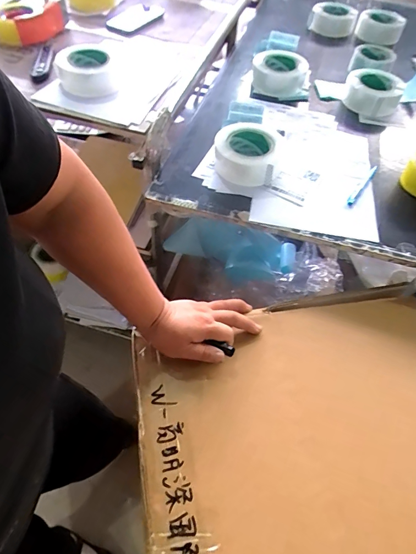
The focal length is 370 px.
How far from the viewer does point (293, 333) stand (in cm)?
54.6

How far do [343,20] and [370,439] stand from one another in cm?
111.7

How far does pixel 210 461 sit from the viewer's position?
435 mm

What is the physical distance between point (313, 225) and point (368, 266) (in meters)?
0.64

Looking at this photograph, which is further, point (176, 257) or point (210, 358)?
point (176, 257)

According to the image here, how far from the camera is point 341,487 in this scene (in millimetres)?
435

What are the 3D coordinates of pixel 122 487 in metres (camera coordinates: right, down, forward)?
(-0.262, 0.651, 1.127)

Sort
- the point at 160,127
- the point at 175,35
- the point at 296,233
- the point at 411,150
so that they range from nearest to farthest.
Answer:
1. the point at 296,233
2. the point at 160,127
3. the point at 411,150
4. the point at 175,35

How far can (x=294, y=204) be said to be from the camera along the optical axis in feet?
2.13

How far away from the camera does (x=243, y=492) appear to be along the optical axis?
42.1 centimetres

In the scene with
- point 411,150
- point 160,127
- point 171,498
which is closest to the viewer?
point 171,498

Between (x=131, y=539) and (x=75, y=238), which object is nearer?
(x=75, y=238)

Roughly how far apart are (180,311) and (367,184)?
0.43 meters

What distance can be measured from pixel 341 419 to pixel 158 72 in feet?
2.84

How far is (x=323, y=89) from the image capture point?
944 mm

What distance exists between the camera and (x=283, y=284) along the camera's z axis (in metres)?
1.15

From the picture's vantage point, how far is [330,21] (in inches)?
42.45

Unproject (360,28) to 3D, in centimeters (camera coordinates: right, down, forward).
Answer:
(47.0, -76.7, 112.7)

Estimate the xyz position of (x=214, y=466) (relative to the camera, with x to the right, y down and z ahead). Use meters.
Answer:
(0.008, 0.225, 0.433)

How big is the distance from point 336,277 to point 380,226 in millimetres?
418

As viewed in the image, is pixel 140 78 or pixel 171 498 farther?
pixel 140 78

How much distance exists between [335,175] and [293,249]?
494mm

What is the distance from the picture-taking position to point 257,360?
20.39 inches
